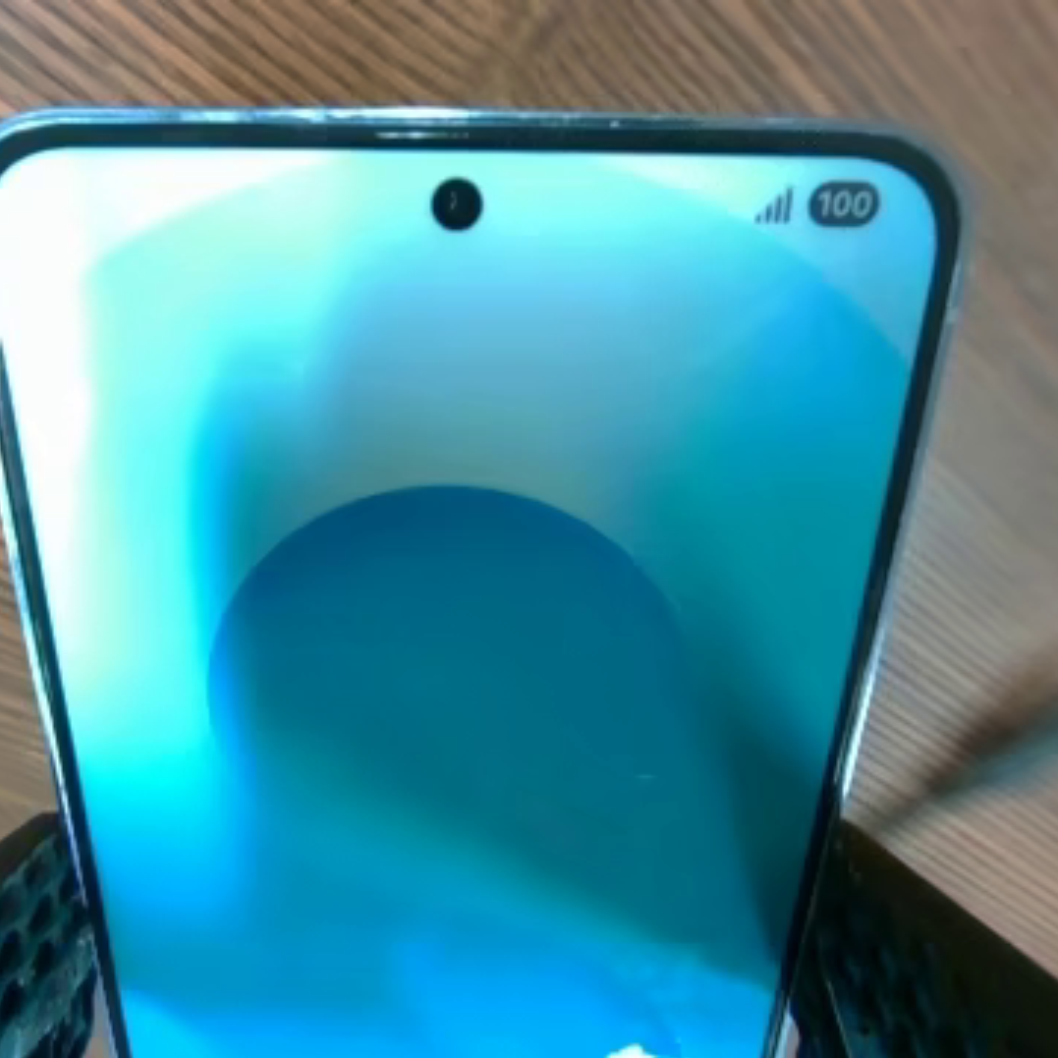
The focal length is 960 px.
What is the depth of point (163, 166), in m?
0.065
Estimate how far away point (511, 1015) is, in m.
0.095
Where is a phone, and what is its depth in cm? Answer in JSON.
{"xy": [461, 381], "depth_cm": 6.9}
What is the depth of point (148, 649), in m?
0.080
